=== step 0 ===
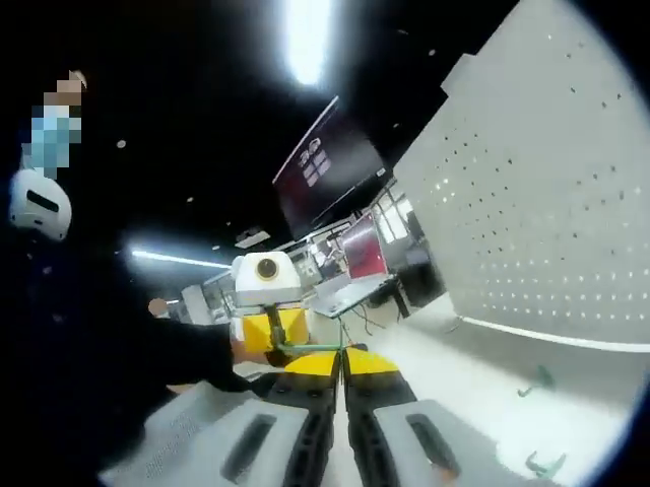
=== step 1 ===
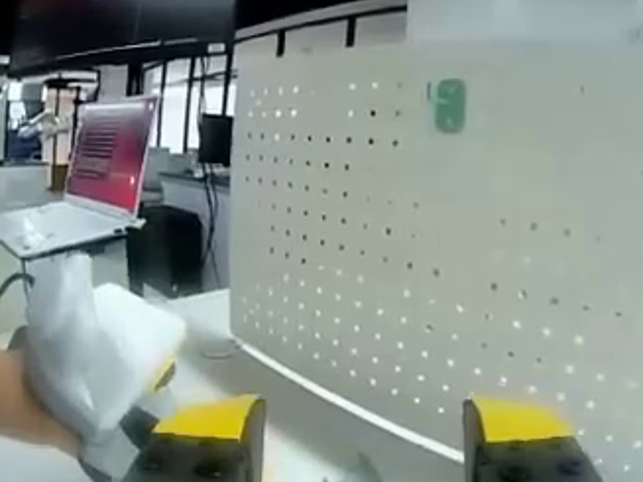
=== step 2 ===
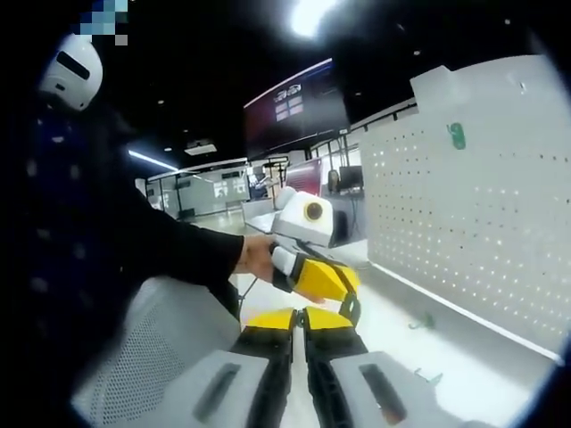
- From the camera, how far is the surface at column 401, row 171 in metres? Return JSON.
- {"answer_m": 0.35}
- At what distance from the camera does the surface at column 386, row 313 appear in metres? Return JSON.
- {"answer_m": 0.30}
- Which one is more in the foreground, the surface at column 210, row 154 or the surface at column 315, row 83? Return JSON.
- {"answer": "surface at column 315, row 83"}
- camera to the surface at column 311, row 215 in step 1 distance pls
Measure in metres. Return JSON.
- {"answer_m": 0.43}
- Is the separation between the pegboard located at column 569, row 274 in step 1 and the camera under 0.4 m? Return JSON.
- {"answer": true}
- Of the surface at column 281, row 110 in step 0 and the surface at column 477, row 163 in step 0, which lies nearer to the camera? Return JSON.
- {"answer": "surface at column 477, row 163 in step 0"}
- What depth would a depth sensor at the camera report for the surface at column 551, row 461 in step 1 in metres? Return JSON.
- {"answer_m": 0.07}
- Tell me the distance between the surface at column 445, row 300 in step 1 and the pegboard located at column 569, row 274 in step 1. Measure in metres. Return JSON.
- {"answer_m": 0.11}
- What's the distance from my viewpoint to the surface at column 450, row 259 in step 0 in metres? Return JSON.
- {"answer_m": 0.38}
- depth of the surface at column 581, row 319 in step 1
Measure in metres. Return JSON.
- {"answer_m": 0.26}
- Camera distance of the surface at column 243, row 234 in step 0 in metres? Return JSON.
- {"answer_m": 4.69}
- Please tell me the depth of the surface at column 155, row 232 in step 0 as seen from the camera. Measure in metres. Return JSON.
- {"answer_m": 2.58}
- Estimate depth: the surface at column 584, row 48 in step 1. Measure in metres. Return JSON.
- {"answer_m": 0.22}
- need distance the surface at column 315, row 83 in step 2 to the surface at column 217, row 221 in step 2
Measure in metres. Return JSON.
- {"answer_m": 5.10}
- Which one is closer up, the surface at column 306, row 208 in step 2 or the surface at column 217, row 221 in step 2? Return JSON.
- {"answer": "surface at column 306, row 208 in step 2"}
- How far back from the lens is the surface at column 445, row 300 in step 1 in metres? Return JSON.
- {"answer_m": 0.33}
